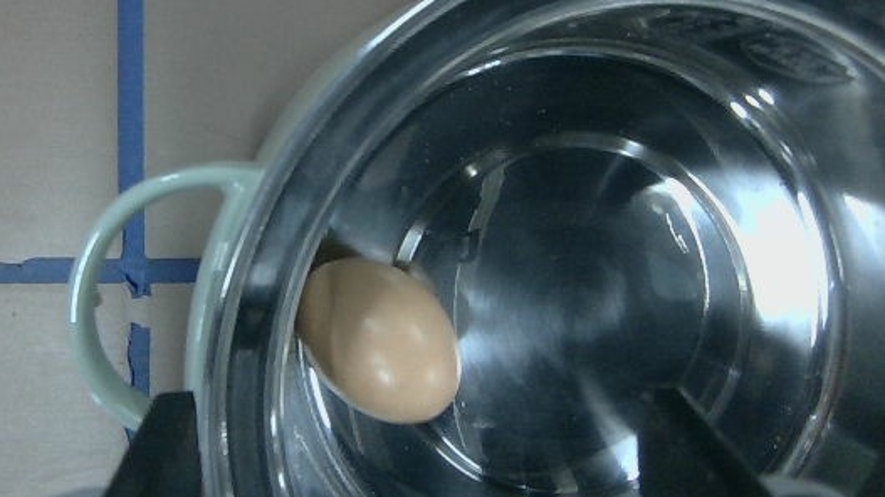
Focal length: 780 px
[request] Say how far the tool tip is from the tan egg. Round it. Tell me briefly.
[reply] 8 cm from the fingertips.
